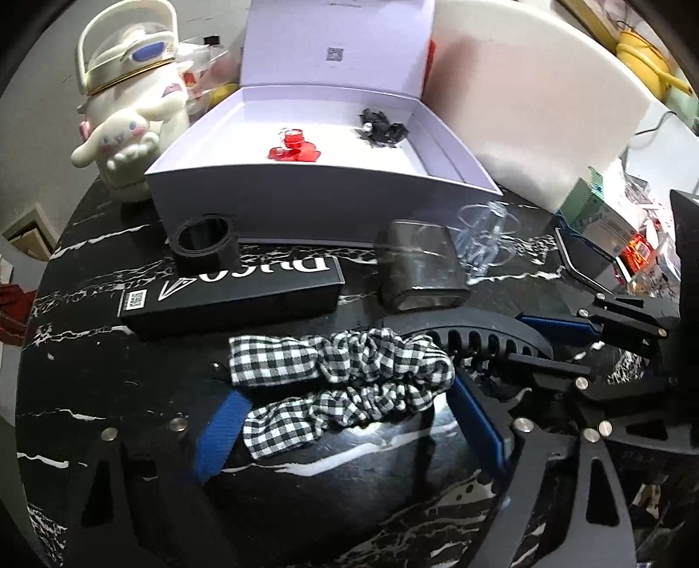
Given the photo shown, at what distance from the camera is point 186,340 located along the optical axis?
4.88 inches

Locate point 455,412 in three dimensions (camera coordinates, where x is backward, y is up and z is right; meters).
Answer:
(-0.098, -0.049, 0.045)

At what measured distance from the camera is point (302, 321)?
0.141 meters

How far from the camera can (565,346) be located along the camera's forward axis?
0.500 ft

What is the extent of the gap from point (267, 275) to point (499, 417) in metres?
0.114

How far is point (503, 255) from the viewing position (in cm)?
19.8

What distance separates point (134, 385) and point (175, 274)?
75 mm

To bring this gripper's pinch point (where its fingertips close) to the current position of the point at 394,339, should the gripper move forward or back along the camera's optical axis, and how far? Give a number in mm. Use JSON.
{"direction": "back", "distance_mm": 27}

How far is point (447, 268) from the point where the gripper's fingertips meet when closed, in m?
0.071

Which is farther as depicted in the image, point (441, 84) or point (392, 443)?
point (441, 84)

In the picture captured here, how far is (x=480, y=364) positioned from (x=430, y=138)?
0.767 ft

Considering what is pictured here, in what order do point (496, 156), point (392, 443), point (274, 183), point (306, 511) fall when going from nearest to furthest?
point (306, 511) < point (392, 443) < point (274, 183) < point (496, 156)

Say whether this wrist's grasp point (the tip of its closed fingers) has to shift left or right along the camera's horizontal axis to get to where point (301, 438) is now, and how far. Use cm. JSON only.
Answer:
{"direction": "left", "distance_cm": 1.9}

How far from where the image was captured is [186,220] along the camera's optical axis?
13.6 centimetres

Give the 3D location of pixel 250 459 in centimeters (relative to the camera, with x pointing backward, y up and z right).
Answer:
(-9.7, -7.3, -4.3)

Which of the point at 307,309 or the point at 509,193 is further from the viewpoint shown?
the point at 509,193

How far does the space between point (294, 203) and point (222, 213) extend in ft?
0.151

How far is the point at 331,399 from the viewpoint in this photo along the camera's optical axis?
10.4 centimetres

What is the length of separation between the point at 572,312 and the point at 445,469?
7.16 inches

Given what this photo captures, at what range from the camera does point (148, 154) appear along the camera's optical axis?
0.444 feet

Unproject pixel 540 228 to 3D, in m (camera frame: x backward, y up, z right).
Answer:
(-0.241, 0.077, 0.219)

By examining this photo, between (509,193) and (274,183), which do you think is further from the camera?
(509,193)

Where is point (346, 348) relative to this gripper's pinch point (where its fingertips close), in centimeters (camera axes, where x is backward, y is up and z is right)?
(2.7, 1.4, -0.1)

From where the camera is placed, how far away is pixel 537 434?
0.199ft

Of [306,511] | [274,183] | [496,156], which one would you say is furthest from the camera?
[496,156]

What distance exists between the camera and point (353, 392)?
104 millimetres

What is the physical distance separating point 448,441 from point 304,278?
0.108 m
